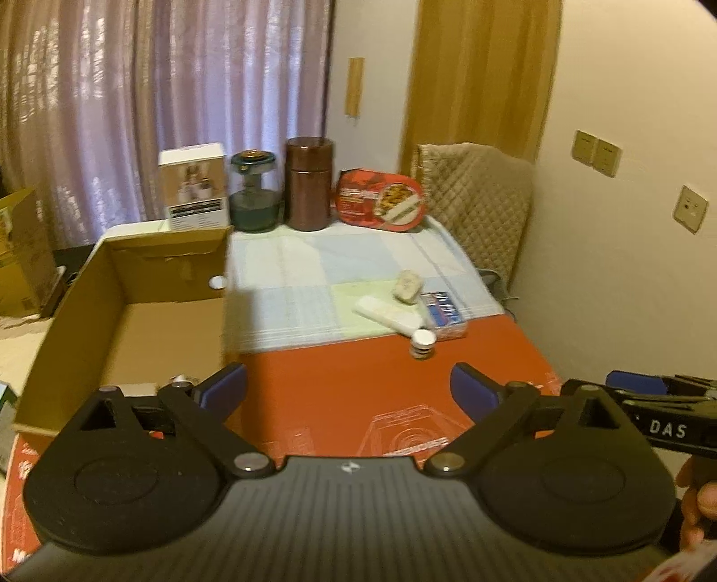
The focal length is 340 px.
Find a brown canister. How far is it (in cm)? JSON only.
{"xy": [310, 184], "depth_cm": 66.9}
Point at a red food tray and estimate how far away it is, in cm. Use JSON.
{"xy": [381, 200], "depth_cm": 72.8}
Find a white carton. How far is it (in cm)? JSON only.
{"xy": [195, 186], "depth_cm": 57.7}
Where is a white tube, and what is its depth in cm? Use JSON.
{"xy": [387, 314], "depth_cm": 50.3}
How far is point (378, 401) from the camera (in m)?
0.392
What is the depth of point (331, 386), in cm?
40.5
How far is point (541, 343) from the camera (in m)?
1.004
